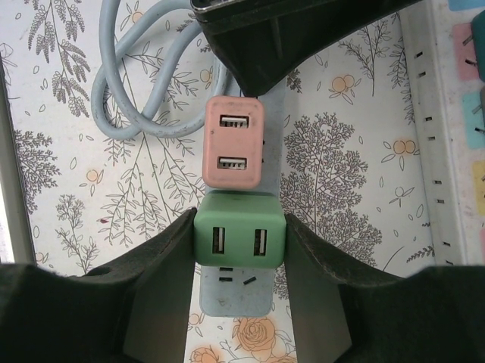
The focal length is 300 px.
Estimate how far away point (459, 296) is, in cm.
3.3
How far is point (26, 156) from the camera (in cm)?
19.2
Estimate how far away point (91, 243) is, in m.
0.20
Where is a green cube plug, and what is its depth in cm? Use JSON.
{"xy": [239, 241], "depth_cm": 12.3}
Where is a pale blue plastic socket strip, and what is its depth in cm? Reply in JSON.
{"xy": [230, 299], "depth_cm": 17.6}
